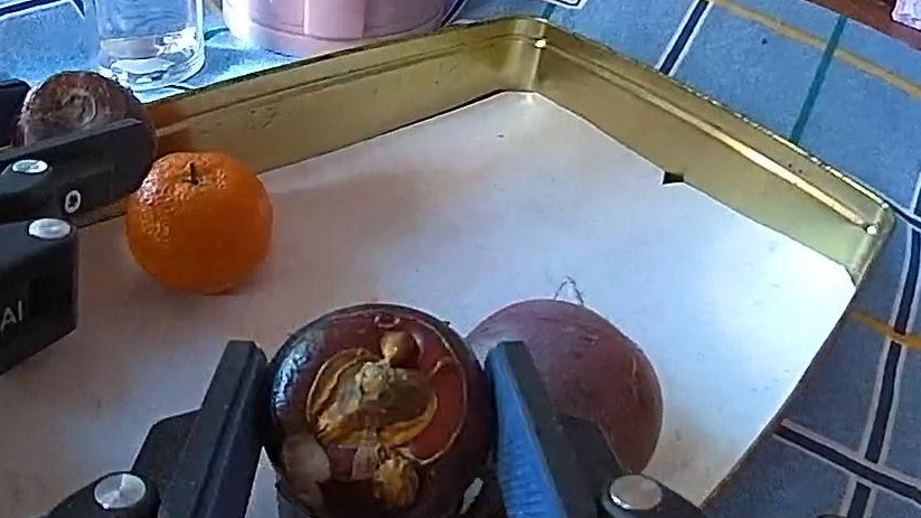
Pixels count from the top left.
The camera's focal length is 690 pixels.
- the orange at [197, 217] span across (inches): 1.8
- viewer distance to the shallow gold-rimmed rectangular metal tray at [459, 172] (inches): 10.8
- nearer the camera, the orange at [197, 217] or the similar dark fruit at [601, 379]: similar dark fruit
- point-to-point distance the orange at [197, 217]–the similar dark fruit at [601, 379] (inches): 4.7
